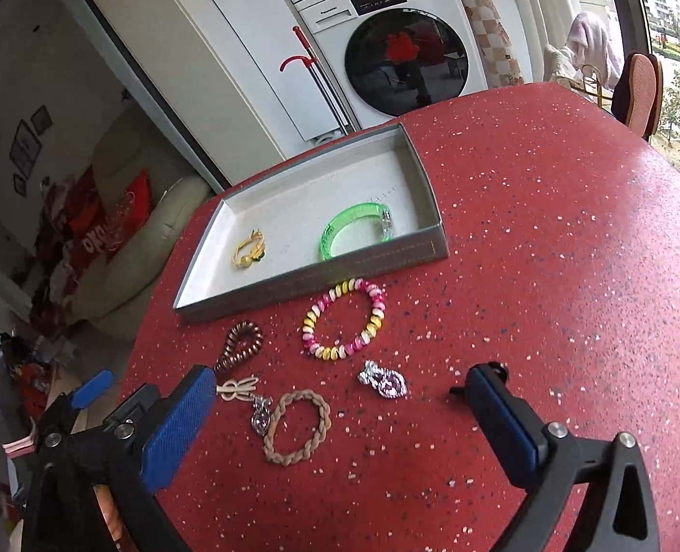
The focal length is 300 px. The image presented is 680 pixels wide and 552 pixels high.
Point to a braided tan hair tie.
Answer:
(298, 428)

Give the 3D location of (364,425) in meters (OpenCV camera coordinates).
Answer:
(0.016, 0.096, 0.173)

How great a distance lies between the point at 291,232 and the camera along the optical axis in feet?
1.11

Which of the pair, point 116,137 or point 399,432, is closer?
point 399,432

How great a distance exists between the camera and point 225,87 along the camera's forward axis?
2.579 ft

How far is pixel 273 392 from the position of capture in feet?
0.72

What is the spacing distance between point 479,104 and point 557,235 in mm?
292

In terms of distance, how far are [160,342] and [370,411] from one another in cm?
30.9

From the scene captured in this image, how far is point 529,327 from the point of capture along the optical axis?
16.3cm

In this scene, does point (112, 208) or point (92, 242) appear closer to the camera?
point (112, 208)

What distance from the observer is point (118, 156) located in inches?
48.18

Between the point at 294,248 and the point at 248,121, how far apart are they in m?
0.81

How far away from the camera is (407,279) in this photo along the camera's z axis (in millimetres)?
231

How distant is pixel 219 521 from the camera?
0.517ft

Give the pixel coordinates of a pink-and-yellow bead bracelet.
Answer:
(344, 321)

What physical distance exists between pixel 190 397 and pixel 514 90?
55.2cm

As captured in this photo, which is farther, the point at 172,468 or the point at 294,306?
the point at 294,306

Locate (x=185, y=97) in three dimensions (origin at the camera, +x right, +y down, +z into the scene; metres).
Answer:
(-0.540, -0.630, 0.794)

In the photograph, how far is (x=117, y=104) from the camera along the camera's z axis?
1374 mm
